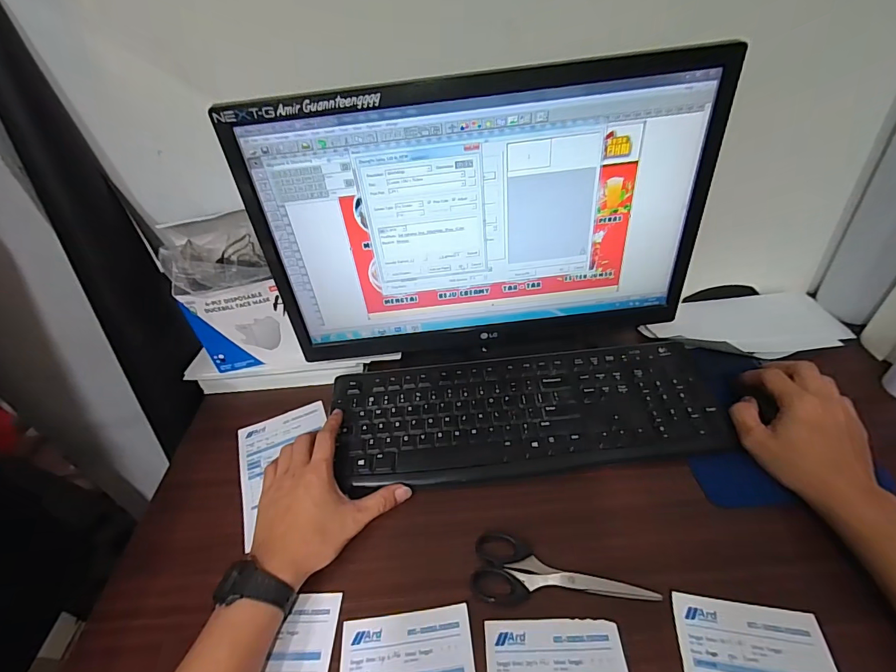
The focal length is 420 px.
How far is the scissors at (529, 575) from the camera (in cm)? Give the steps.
Edges: (486, 532), (661, 600)
Real size across the line of sight ≈ 16.1 cm
Size in pixels = √((661 - 486)² + (600 - 532)²) = 188 px
Depth = focal length · real size / size in pixels = 420 · 16.1 / 188 = 36.0 cm
